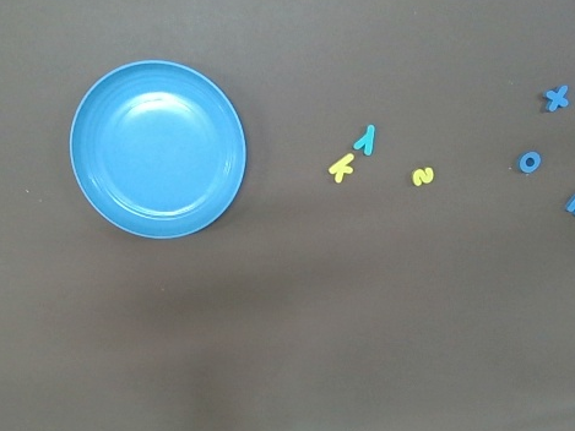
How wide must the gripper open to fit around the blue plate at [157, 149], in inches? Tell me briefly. The blue plate at [157, 149] has a width of 7.9 in.
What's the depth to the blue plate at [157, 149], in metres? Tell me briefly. The depth of the blue plate at [157, 149] is 0.553 m.
